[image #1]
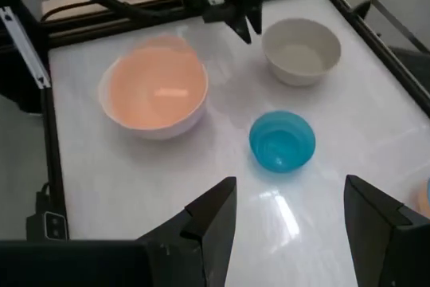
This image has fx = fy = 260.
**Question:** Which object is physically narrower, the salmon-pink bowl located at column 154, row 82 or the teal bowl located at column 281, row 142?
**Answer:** teal bowl

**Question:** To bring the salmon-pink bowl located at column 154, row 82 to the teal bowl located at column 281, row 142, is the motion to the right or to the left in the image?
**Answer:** right

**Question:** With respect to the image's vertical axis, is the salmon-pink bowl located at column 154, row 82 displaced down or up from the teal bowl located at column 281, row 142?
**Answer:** up

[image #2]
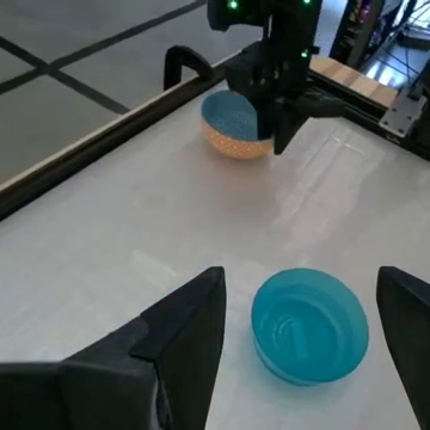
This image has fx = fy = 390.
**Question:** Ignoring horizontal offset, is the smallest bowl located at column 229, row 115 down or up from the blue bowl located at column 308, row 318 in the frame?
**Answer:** up

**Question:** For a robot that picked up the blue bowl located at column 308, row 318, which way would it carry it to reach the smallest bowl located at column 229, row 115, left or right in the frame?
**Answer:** left

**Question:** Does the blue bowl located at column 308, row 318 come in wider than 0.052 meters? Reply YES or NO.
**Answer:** YES

